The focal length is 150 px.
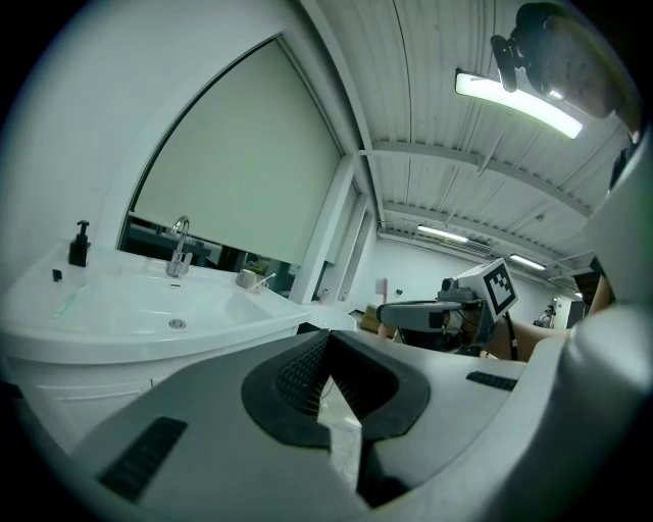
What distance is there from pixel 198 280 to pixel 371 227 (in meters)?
3.741

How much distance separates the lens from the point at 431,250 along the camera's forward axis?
428.5 cm

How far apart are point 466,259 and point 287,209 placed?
536.4cm

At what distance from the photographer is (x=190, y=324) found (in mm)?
469

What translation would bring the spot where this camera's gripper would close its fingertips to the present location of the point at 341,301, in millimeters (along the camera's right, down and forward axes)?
(296, 896, 3208)

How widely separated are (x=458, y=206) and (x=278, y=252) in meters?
3.360

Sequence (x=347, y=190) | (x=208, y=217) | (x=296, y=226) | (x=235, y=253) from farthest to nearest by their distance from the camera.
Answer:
(x=347, y=190), (x=296, y=226), (x=235, y=253), (x=208, y=217)

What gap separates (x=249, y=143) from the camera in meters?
0.834

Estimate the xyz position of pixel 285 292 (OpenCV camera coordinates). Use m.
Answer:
(-0.612, 0.490, 2.158)

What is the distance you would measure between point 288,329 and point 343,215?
88.22 inches

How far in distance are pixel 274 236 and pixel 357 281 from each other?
2994 mm

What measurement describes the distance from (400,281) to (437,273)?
1.182 m

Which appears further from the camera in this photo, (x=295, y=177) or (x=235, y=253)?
(x=295, y=177)

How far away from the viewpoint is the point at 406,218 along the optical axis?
147.48 inches

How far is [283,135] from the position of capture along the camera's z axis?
103.5 cm

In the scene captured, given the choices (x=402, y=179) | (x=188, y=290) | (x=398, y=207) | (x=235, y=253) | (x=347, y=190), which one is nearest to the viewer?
(x=188, y=290)

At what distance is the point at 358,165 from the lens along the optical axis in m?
2.148

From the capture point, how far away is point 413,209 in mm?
3206

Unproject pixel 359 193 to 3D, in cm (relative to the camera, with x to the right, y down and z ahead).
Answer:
(64.4, -131.1, 292.2)

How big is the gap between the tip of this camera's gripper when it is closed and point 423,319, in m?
0.125

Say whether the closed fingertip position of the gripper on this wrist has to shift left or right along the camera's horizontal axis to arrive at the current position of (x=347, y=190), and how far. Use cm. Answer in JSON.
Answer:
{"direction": "right", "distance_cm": 26.5}

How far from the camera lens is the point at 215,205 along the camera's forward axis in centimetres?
79.6

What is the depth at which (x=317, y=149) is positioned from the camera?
1.475 meters

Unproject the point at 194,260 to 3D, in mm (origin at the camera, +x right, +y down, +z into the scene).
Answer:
(-1303, 21, 1236)

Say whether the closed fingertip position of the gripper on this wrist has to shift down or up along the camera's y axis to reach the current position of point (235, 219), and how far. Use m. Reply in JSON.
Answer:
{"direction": "up", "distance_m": 0.318}

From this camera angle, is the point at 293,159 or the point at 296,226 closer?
the point at 293,159

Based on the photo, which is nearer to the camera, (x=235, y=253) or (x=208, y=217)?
(x=208, y=217)
